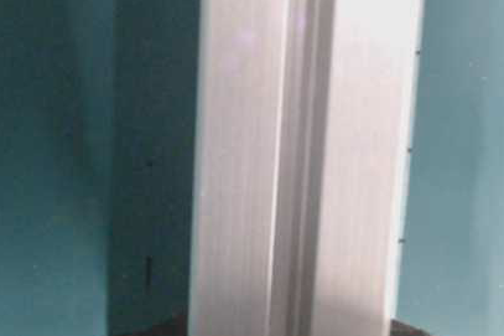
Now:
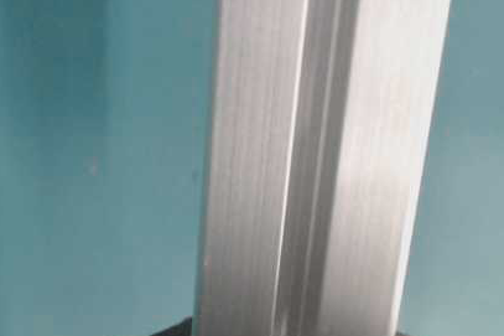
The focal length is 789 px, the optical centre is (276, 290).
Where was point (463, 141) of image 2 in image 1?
out of view
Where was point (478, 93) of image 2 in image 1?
out of view
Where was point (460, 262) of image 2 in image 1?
out of view
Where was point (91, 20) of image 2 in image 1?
out of view
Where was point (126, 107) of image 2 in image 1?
out of view
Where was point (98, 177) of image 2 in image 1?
out of view
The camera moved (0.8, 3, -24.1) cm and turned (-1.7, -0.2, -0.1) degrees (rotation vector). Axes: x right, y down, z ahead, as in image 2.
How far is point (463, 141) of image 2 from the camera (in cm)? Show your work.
Match in image 1: out of view, so can't triangulate
Depth ≈ 39.4 cm
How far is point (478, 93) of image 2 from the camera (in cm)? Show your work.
Match in image 1: out of view, so can't triangulate
Depth ≈ 38.6 cm
